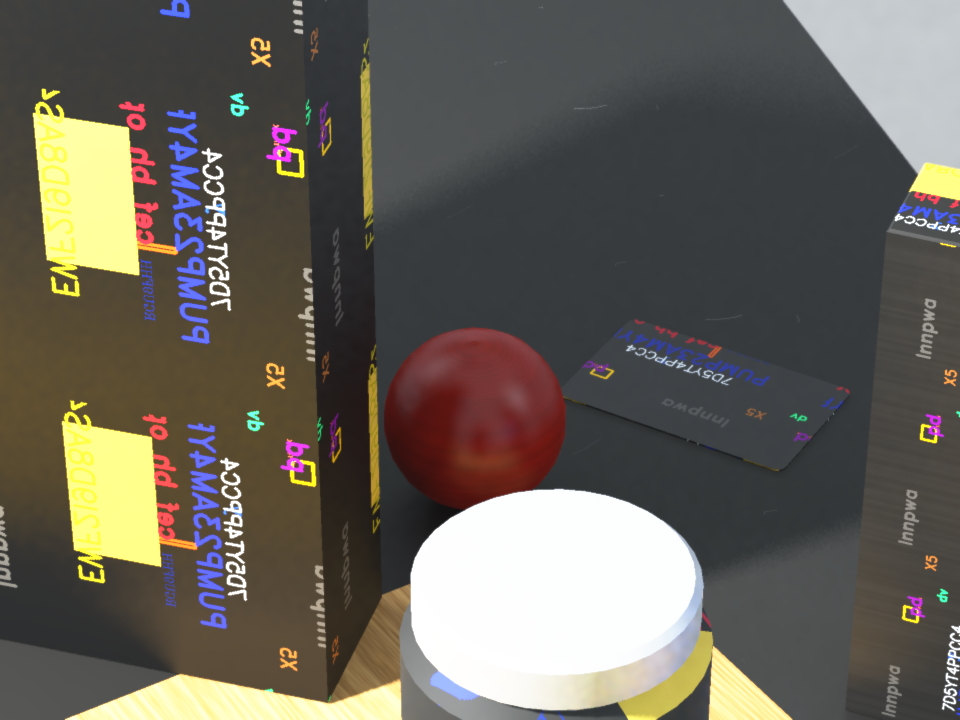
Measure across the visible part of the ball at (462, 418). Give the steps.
Real size ≈ 5.7 cm
Edge pixels: (387, 441), (560, 390)
Size in pixels = √((560 - 387)² + (441 - 390)²) = 180 px
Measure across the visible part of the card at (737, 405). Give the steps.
Real size ≈ 8.5 cm
Edge pixels: (592, 357), (817, 432)
Size in pixels = √((817 - 592)² + (432 - 357)²) = 237 px
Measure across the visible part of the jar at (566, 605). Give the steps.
Real size ≈ 7.1 cm
Edge pixels: (409, 605), (701, 605)
Size in pixels = 701 - 409 = 292 px
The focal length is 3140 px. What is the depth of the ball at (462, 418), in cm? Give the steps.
Distance = focal length · real size / size in pixels = 3140 · 5.7 / 180 = 99.4 cm
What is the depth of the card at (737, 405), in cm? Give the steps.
Distance = focal length · real size / size in pixels = 3140 · 8.5 / 237 = 112.6 cm
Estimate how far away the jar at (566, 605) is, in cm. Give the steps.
Distance = focal length · real size / size in pixels = 3140 · 7.1 / 292 = 76.3 cm
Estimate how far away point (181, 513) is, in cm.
91.2
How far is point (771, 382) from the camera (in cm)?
107.5
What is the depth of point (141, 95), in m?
0.834
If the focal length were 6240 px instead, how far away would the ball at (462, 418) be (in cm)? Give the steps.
Distance = focal length · real size / size in pixels = 6240 · 5.7 / 180 = 197.6 cm
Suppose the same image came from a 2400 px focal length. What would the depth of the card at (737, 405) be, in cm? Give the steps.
Distance = focal length · real size / size in pixels = 2400 · 8.5 / 237 = 86.1 cm
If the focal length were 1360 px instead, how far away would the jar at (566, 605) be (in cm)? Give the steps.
Distance = focal length · real size / size in pixels = 1360 · 7.1 / 292 = 33.1 cm
